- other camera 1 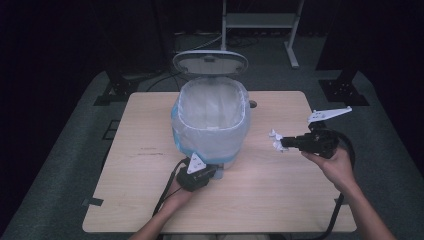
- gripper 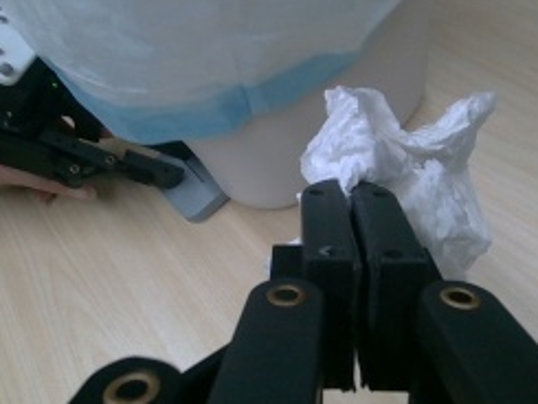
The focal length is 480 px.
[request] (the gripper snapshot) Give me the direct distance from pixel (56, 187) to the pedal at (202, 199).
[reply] The pedal at (202, 199) lies at a distance from pixel (56, 187) of about 101 millimetres.
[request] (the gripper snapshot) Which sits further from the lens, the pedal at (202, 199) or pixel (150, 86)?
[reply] Of pixel (150, 86) and the pedal at (202, 199), the one farther from the camera is the pedal at (202, 199).
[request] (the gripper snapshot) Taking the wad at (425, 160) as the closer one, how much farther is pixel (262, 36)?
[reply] The depth gap between the wad at (425, 160) and the farther pixel (262, 36) is 44 millimetres.
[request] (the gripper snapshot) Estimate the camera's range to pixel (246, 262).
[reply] Pixel (246, 262) appears at a camera distance of 310 millimetres.
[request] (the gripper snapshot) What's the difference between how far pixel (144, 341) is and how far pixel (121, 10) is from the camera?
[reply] Pixel (144, 341) is more remote from the camera than pixel (121, 10) by 133 millimetres.
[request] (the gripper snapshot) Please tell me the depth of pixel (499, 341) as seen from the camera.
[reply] The distance from the camera to pixel (499, 341) comes out to 60 millimetres.
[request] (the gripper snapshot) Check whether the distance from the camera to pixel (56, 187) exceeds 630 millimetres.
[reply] No.
